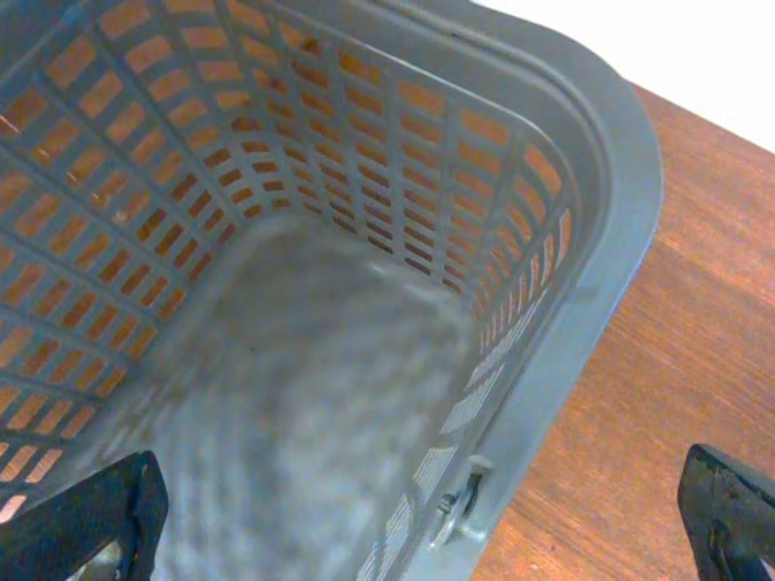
- the grey basket at pixel (283, 212) approach depth from the fingertips: 0.377 metres
- sideways move to the grey basket at pixel (283, 212): Left by 0.128 metres
